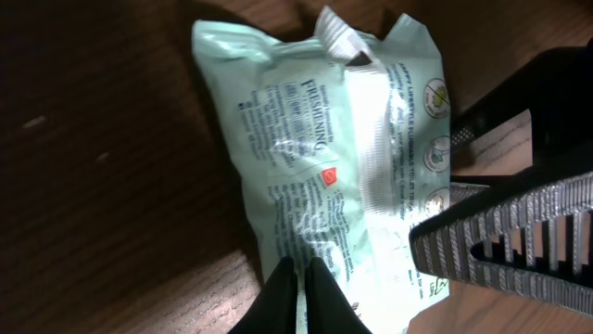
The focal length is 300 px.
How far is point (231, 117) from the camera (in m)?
0.08
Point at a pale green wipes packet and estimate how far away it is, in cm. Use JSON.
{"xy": [334, 121], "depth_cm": 8.5}
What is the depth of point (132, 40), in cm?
8.7
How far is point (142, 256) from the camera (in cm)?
9.5
